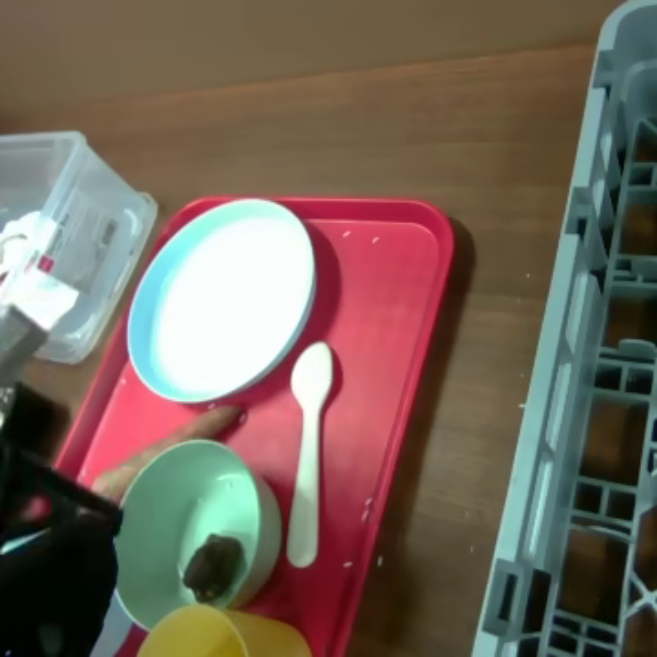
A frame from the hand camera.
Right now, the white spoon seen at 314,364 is 35 cm from the gripper tips.
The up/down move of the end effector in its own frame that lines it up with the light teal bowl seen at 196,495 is 22 cm down.
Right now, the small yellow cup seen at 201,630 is 28 cm from the gripper tips.
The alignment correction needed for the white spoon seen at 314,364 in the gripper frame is 6 cm to the left and 14 cm down.
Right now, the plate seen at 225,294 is 45 cm from the gripper tips.
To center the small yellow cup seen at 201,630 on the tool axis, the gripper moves 11 cm to the left and 21 cm down.
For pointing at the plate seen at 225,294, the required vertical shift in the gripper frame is down.
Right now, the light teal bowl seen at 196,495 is 37 cm from the gripper tips.
